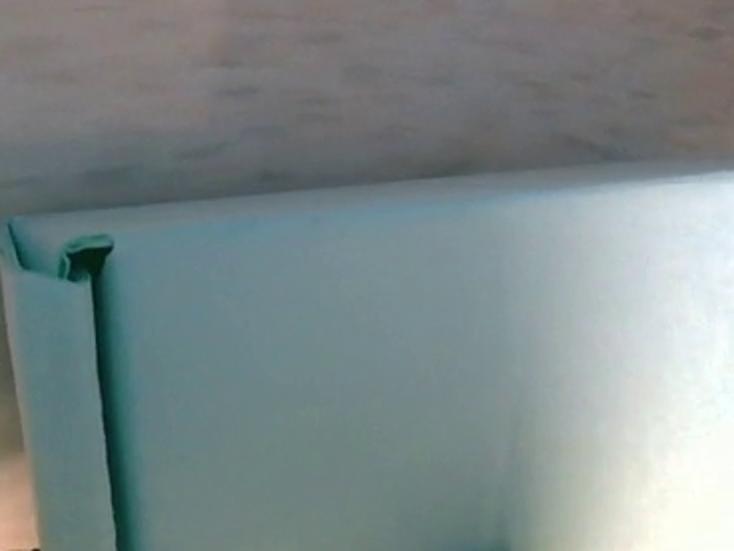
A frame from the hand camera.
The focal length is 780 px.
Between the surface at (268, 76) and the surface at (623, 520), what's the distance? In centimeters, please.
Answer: 8.0 cm
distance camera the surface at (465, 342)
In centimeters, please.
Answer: 8.4 cm
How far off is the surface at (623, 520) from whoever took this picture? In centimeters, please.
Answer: 10.2 cm
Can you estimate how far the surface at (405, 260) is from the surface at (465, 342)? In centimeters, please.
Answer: 1.2 cm
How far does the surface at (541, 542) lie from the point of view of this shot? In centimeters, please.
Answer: 9.5 cm
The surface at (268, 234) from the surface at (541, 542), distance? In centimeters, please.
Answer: 5.3 cm
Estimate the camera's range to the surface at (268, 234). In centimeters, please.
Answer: 7.1 cm
